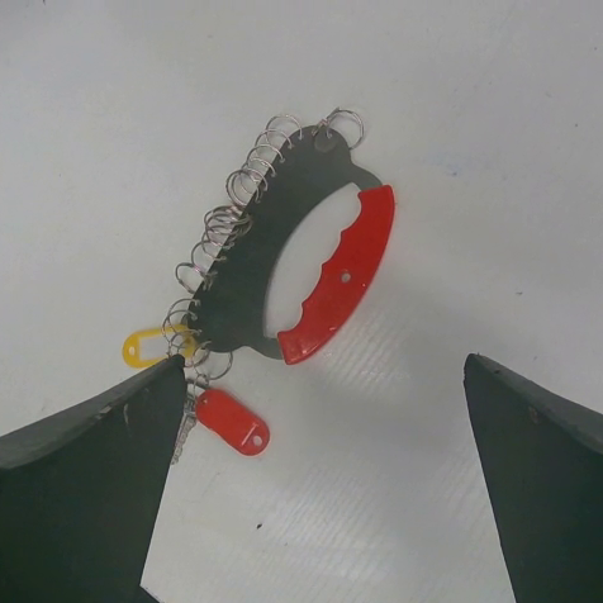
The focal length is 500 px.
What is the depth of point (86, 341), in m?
0.309
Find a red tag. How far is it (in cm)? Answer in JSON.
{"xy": [221, 412], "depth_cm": 28.6}
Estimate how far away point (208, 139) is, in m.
0.313
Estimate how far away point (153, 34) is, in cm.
33.0
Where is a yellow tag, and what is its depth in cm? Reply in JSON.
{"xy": [131, 351], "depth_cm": 30.3}
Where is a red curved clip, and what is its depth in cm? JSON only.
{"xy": [347, 272], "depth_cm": 28.6}
